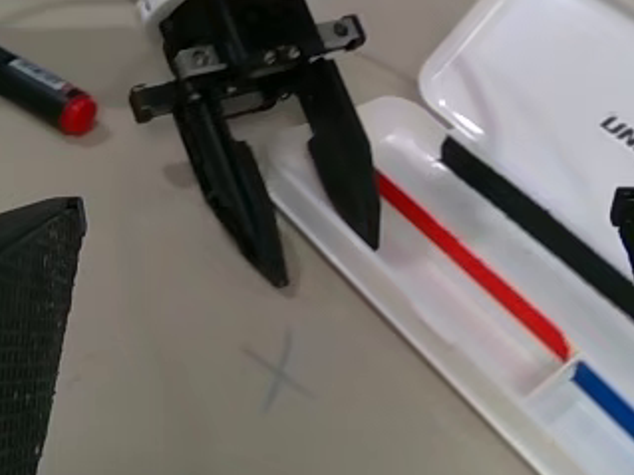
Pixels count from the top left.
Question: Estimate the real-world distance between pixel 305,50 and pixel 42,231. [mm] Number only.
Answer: 214

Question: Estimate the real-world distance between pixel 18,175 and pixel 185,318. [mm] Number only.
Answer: 88

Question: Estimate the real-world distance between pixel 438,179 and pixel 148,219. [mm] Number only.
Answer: 127

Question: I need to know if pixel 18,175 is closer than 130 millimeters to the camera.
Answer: no

